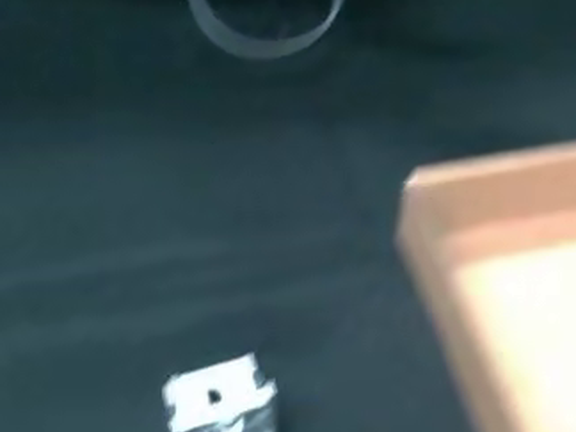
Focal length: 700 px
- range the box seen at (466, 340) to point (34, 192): 22.4 cm
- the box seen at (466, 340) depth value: 27.0 cm
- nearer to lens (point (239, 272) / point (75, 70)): Point (239, 272)
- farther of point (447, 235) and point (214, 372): Point (447, 235)
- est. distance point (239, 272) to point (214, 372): 5.6 cm
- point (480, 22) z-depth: 45.9 cm
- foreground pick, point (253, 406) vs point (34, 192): Point (253, 406)
